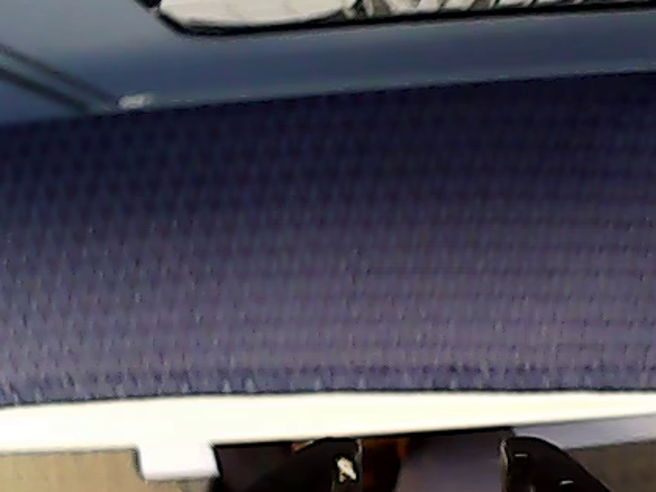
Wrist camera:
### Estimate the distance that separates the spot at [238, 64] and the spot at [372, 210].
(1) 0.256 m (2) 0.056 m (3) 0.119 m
(2)

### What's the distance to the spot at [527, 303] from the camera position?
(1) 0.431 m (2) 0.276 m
(2)

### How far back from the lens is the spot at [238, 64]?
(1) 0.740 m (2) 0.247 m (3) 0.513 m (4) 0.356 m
(2)

